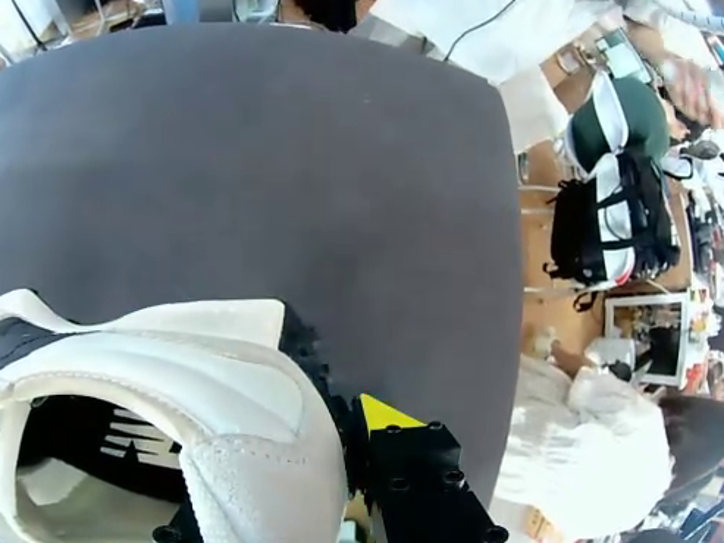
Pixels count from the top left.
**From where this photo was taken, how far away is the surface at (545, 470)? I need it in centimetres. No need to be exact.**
54cm

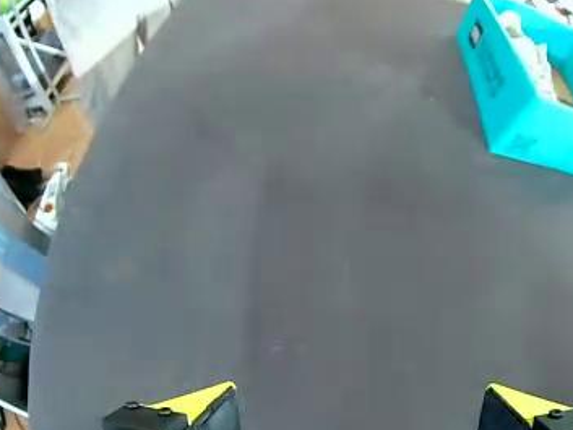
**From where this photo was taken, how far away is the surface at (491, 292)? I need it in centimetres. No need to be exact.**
36cm

